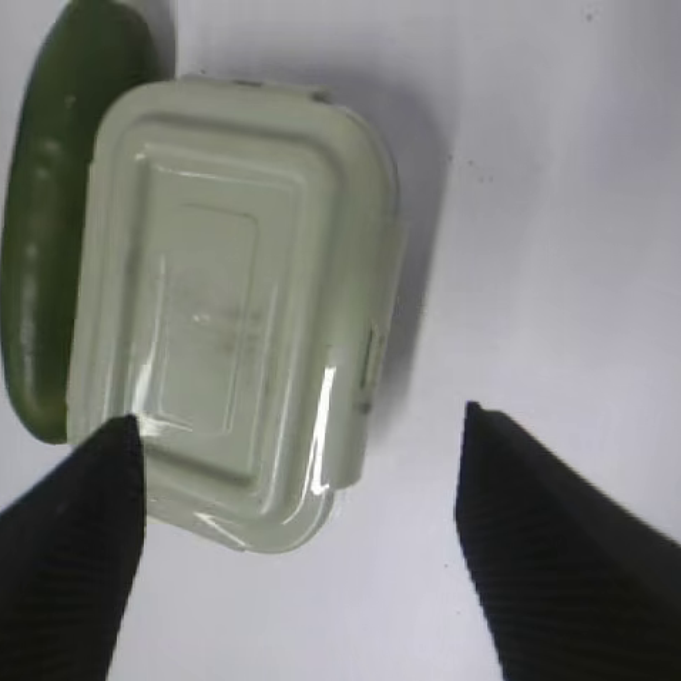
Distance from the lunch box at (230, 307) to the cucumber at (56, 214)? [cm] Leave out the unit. 8.7
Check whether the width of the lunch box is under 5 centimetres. No
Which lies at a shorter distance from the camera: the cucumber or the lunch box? lunch box
